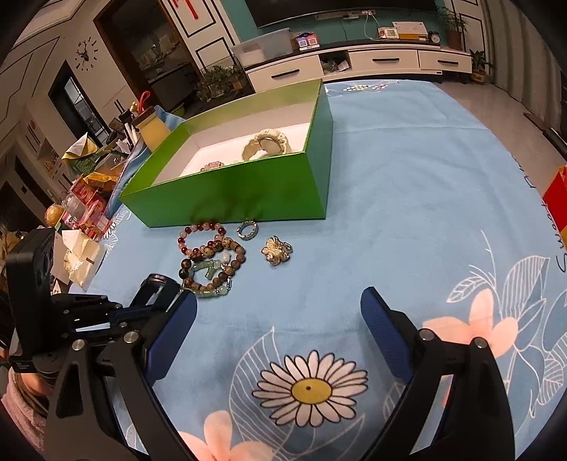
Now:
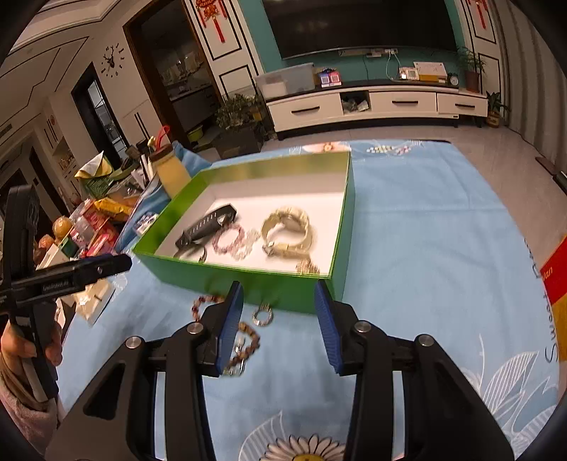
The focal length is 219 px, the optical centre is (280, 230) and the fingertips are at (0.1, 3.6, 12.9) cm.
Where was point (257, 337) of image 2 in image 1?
[243, 251]
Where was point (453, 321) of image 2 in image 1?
[446, 213]
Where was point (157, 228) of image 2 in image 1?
[143, 175]
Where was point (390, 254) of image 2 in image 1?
[371, 161]
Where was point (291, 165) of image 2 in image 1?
[266, 100]
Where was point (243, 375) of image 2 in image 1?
[230, 292]
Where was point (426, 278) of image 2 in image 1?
[410, 177]
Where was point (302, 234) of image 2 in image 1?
[281, 152]
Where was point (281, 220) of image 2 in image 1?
[261, 143]
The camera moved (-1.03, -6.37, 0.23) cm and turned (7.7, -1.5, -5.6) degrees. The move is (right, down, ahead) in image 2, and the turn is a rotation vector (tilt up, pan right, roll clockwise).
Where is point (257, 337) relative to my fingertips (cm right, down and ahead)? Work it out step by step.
Match in image 1: (243, 251)
Lens distortion: too large to triangulate
Depth by eye ≈ 19.7 cm
Right of the camera ≈ -2.3 cm
Down from the camera ≈ 10.6 cm
Offset = (right, down, depth) − fingertips = (-2.3, 10.6, 19.7) − (0.1, 3.6, 12.9) = (-2.4, 7.0, 6.8) cm
Between the fingers? no
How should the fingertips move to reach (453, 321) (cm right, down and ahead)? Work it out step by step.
Match in image 1: (446, 213)
Lens distortion: too large to triangulate
Depth by eye ≈ 14.5 cm
Right of the camera ≈ 16.5 cm
Down from the camera ≈ 8.6 cm
Offset = (right, down, depth) − fingertips = (16.5, 8.6, 14.5) − (0.1, 3.6, 12.9) = (16.4, 5.0, 1.6) cm
Between the fingers? no
